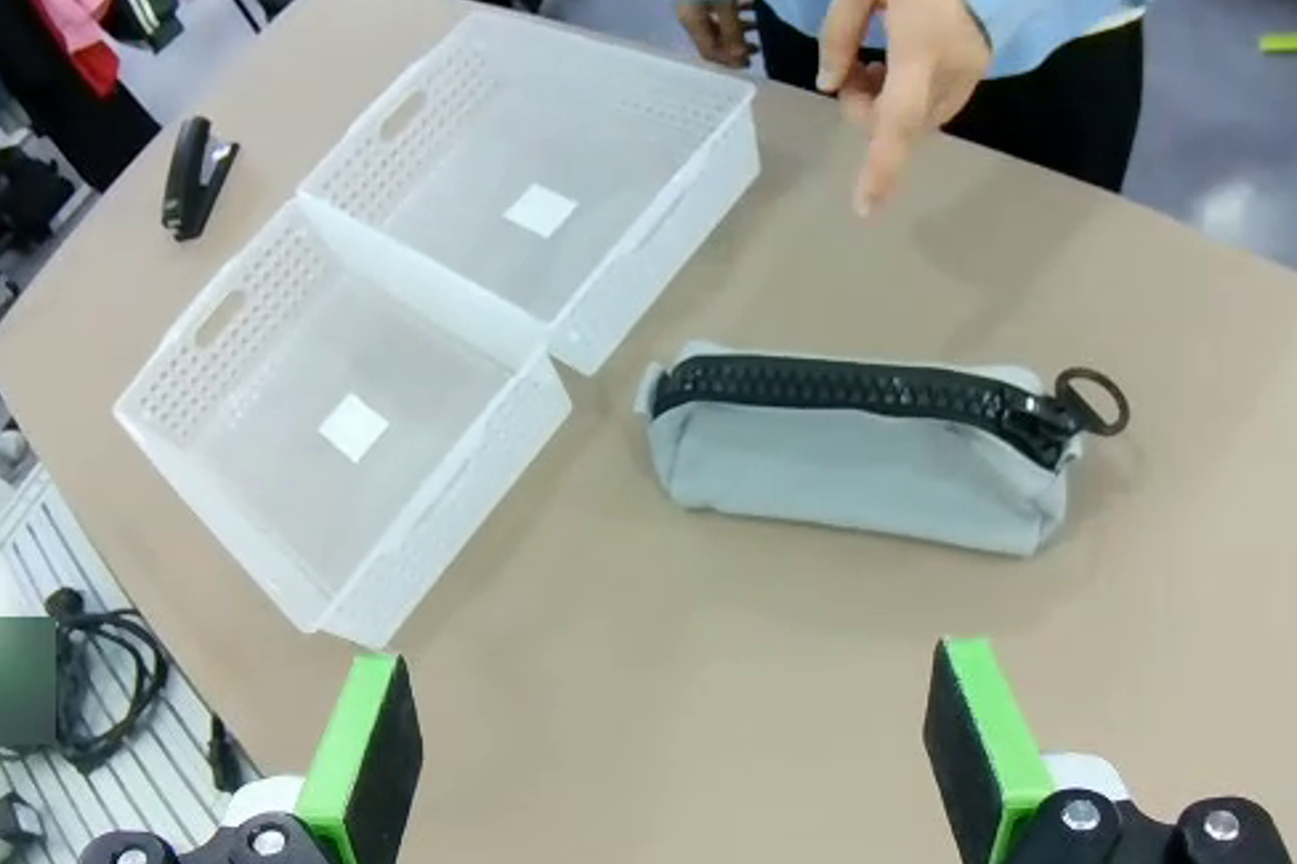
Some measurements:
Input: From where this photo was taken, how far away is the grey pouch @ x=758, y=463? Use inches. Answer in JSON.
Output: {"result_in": 20.9}
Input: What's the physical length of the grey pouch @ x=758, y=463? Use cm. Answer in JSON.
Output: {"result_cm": 21.8}
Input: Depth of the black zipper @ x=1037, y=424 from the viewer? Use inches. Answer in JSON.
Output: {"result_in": 16.6}
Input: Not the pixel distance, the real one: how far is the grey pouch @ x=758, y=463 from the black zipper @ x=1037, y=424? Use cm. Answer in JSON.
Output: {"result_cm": 16.3}
